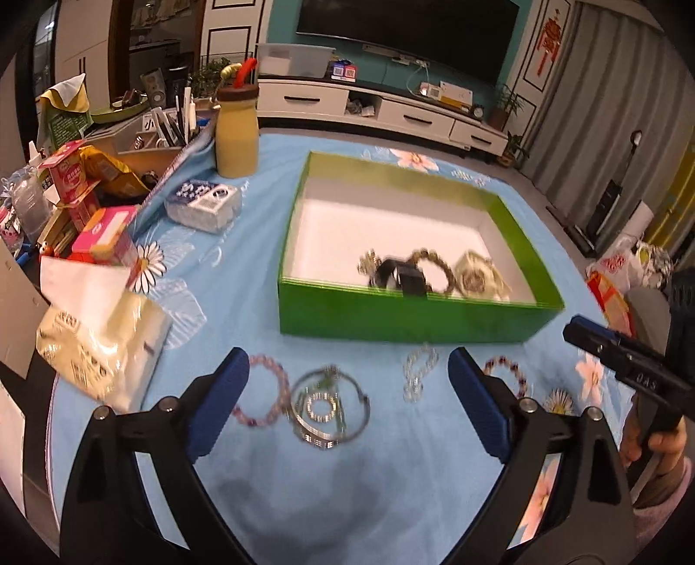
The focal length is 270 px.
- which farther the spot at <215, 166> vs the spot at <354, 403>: the spot at <215, 166>
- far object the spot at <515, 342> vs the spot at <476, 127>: the spot at <476, 127>
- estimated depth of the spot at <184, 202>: 0.260m
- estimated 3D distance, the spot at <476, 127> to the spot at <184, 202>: 2.209m
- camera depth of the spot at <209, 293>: 0.227m
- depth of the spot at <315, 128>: 1.679m
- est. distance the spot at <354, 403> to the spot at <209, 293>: 0.162m
